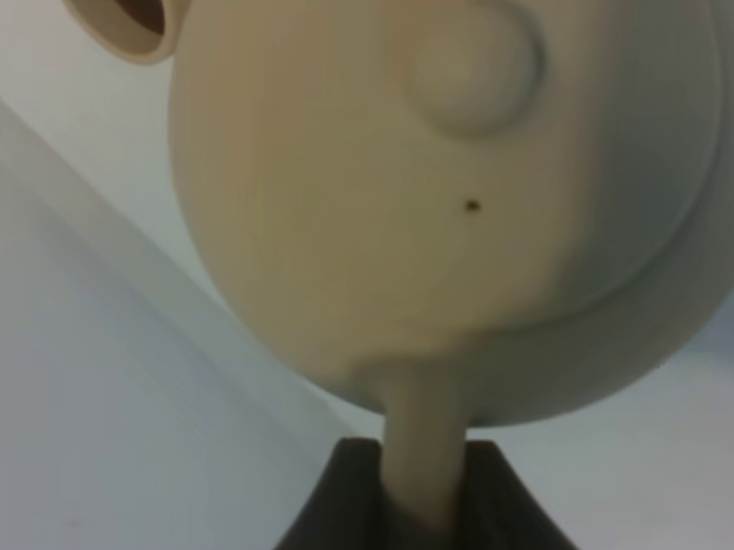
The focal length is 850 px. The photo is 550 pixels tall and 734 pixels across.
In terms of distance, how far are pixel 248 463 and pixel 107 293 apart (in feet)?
0.36

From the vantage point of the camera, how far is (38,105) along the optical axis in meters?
0.41

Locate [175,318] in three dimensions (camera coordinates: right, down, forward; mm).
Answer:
(-96, 22, 431)

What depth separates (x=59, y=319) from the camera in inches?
16.79

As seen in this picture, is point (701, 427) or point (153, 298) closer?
point (701, 427)

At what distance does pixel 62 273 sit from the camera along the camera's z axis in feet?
1.42

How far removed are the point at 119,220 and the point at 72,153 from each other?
0.127ft

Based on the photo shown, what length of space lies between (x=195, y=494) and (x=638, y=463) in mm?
215

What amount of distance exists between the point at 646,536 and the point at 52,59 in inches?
12.50

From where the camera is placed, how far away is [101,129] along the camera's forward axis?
38.8 centimetres

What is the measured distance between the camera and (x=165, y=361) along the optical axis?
430 mm

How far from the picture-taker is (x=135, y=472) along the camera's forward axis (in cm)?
41.6

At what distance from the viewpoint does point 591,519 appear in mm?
345

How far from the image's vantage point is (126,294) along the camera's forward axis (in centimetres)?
43.5

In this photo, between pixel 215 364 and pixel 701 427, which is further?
pixel 215 364

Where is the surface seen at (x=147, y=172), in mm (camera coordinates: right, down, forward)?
(-98, -46, 386)

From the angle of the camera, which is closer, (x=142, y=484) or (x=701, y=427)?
(x=701, y=427)

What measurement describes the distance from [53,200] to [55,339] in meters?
0.07

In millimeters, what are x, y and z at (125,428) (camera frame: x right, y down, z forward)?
(-117, 74, 420)

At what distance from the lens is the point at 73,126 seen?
0.40m

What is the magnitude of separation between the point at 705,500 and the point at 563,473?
0.189 feet
